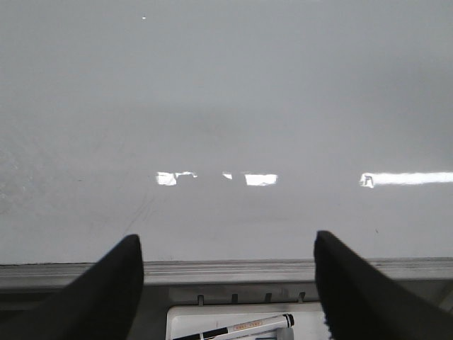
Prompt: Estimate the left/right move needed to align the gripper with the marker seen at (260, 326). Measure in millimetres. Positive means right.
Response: 39

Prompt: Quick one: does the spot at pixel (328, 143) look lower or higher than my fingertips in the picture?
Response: higher

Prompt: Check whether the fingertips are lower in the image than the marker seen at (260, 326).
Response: no

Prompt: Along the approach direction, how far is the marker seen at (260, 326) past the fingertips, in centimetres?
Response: 21.7

